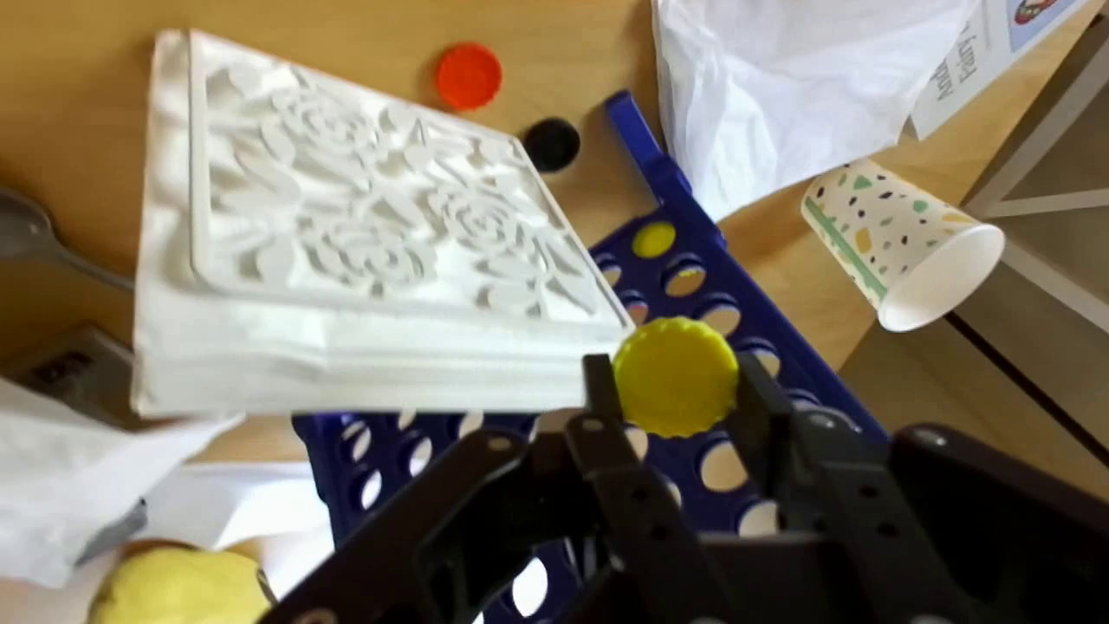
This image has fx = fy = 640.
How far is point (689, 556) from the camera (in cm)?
8.2
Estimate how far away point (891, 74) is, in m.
0.37
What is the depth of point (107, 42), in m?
0.25
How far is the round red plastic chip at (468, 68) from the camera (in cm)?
29.1
